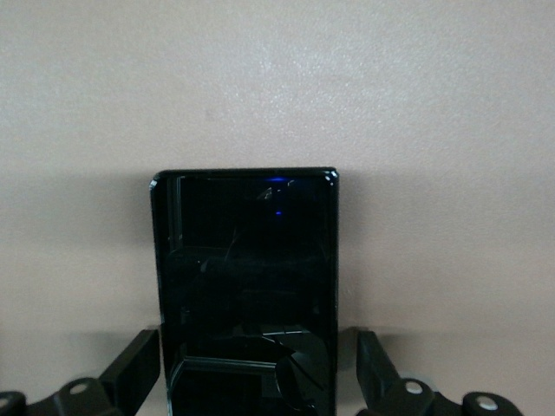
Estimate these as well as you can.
**Question:** Of pixel 57,386 and the long black slab phone at pixel 246,290, which sits deeper in the scene?
**Answer:** pixel 57,386

**Question:** How far does pixel 523,208 lie from the point of view of this shot in millimeters? Digits only.
**Answer:** 132

**Question:** What's the range from the camera to pixel 233,349 in millimeters? Digits only.
**Answer:** 133

**Question:** What distance is pixel 392,276 from the camera at in millimeters? Digits only.
**Answer:** 138

**Question:** Estimate how far from the lens pixel 10,281 is. (in millimeters) Digits only.
**Answer:** 140

**Question:** Check whether the distance from the camera to pixel 101,386 exceeds 200 millimeters. True or false?
**Answer:** false

**Question:** I'd like the distance from the camera to pixel 46,280. (in millimeters) Digits only.
**Answer:** 139

